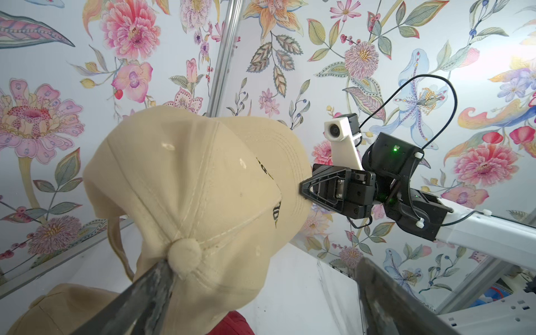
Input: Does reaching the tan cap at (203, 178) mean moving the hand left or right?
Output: left
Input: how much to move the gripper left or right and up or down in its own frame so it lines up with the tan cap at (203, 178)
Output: left: 34 mm / up: 35 mm
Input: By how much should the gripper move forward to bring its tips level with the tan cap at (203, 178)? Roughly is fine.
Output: 1 inch
